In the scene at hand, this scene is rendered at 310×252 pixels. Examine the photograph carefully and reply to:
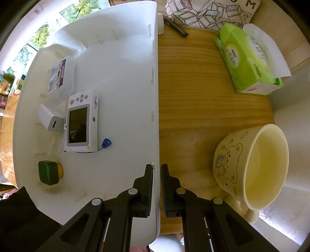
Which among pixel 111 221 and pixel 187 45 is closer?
pixel 111 221

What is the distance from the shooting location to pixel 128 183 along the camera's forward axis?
22.5 centimetres

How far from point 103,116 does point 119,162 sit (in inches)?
3.97

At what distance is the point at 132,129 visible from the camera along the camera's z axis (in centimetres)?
23.4

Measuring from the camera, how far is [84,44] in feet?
0.77

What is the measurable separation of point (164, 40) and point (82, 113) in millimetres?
281

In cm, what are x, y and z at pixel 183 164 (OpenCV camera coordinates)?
(5.6, 5.7, 23.2)

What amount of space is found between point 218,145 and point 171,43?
0.28 m

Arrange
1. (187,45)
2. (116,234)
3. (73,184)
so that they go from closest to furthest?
(116,234) → (73,184) → (187,45)

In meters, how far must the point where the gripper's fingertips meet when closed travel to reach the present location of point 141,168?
0.11

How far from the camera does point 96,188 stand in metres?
0.22

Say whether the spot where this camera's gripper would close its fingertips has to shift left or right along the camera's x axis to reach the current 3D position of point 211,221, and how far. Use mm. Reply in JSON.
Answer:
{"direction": "right", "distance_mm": 34}

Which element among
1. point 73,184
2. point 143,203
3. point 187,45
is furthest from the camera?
point 187,45

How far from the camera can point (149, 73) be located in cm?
24.4

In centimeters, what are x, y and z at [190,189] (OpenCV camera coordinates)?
(7.1, 11.2, 22.7)

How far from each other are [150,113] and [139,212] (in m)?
0.19

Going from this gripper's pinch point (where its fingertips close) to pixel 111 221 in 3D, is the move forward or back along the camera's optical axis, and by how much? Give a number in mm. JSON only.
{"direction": "back", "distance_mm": 81}

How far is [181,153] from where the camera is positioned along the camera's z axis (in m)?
0.23

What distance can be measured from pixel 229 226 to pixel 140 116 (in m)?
0.22

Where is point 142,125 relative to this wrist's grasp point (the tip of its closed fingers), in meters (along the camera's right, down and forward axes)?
(-0.029, -0.057, 0.105)

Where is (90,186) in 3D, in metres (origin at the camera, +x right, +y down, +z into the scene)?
(-0.146, 0.113, 0.221)

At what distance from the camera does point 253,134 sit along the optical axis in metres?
0.13

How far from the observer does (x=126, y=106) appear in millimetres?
239

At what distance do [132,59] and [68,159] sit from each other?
0.29 metres

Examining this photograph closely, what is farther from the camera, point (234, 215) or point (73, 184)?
point (73, 184)

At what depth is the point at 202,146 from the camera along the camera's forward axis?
0.766 feet

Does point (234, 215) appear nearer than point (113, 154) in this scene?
Yes
